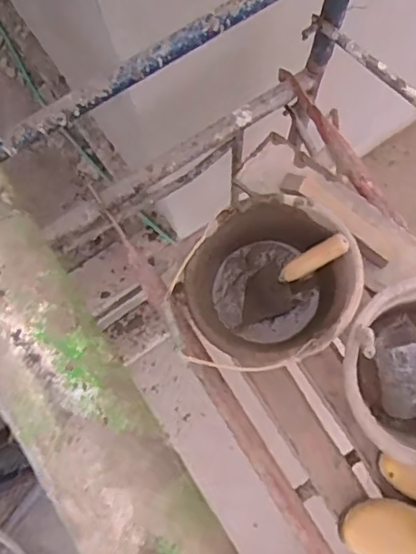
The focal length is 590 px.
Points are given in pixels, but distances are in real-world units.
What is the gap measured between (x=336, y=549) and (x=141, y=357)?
1930 mm

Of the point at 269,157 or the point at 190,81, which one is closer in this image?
the point at 269,157

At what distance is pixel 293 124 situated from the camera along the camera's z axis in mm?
1364

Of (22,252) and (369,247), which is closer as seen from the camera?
(22,252)

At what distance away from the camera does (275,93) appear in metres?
1.242

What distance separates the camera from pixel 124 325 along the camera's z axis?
2859 millimetres

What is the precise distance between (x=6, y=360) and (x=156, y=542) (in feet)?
0.242

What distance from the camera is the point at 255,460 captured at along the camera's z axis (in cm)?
108.7

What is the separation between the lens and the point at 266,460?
108.8 centimetres

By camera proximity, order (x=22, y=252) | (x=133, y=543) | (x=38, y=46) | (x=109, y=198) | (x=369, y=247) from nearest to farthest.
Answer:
1. (x=133, y=543)
2. (x=22, y=252)
3. (x=369, y=247)
4. (x=109, y=198)
5. (x=38, y=46)

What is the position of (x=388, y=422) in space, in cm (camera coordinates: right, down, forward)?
(31.2, 25.0, 102.0)

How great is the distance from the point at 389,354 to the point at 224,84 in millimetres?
689

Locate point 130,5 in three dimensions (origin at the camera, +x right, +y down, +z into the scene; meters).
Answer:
(-0.168, -0.590, 1.265)

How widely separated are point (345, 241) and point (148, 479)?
79.0cm

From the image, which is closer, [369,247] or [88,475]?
[88,475]

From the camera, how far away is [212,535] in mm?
194

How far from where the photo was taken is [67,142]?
8.222ft

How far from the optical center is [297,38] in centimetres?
111.3

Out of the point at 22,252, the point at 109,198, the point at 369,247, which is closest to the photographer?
the point at 22,252

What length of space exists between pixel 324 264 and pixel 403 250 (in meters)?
0.219

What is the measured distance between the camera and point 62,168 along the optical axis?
8.326 ft

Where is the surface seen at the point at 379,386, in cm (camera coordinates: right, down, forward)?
(30.3, 19.3, 104.0)

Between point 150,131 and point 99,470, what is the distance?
1.419m
